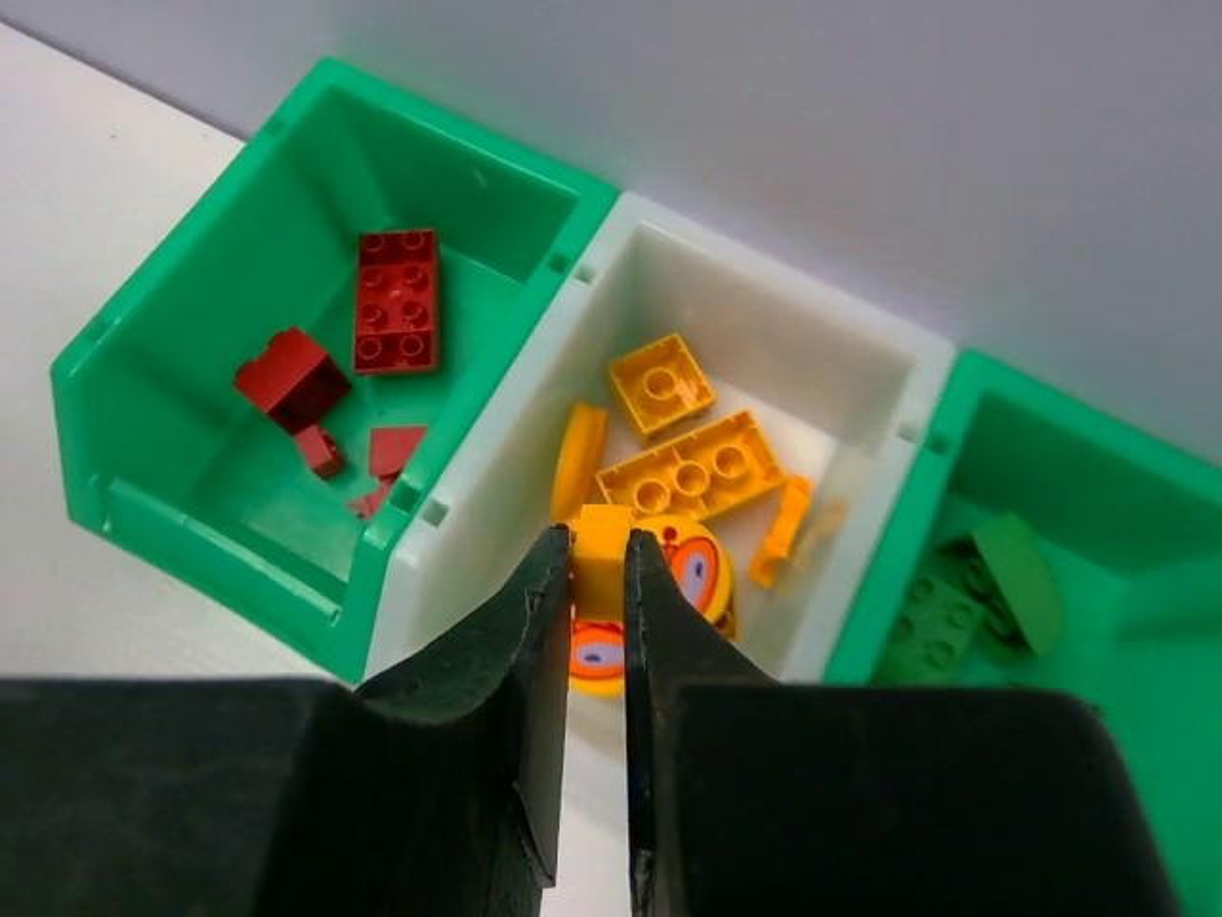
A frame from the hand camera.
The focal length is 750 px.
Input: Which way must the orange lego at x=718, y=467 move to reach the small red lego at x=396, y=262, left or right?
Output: left
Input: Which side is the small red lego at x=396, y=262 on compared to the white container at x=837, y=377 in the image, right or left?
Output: left
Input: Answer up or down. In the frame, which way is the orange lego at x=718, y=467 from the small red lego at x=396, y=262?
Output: down
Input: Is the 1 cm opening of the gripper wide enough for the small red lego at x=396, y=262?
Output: No.
